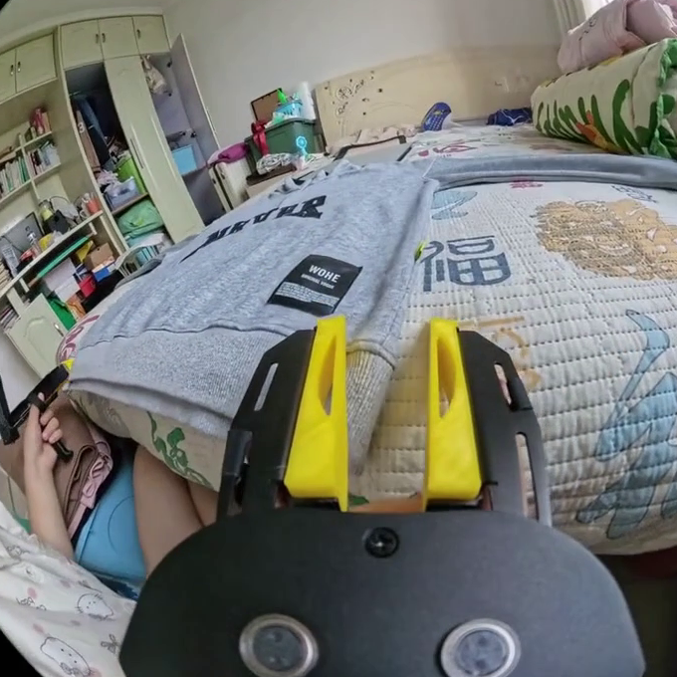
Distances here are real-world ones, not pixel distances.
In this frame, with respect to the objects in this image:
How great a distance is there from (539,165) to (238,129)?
419.7 cm

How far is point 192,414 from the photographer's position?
0.994 ft

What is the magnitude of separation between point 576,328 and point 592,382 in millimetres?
59

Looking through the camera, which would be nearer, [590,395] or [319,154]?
[590,395]

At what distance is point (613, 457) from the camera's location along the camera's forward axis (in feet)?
0.492

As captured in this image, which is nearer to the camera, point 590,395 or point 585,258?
point 590,395

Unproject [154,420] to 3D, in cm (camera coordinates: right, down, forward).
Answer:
(-33.4, 14.6, 44.7)

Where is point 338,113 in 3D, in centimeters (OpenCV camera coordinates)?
(-9.9, -269.0, 278.7)

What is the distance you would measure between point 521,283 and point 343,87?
12.110ft

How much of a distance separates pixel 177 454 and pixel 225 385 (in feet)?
0.956

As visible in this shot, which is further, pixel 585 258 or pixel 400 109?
pixel 400 109

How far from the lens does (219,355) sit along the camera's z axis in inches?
12.23

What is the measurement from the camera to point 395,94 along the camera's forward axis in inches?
95.77

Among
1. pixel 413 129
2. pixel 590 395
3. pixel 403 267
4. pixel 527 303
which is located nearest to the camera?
pixel 590 395

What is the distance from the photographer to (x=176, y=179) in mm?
3347

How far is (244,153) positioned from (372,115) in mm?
1684

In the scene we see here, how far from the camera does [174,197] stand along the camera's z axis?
3384 mm

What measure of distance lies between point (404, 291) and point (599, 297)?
0.745 ft

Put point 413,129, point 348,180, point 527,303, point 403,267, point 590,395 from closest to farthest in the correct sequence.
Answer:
point 590,395 < point 527,303 < point 403,267 < point 348,180 < point 413,129

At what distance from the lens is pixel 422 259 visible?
37.7 cm

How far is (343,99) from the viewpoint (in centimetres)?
265.4

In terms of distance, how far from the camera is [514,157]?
0.546 m

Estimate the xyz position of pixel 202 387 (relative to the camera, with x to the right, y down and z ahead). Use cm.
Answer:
(-15.0, 5.4, 29.3)
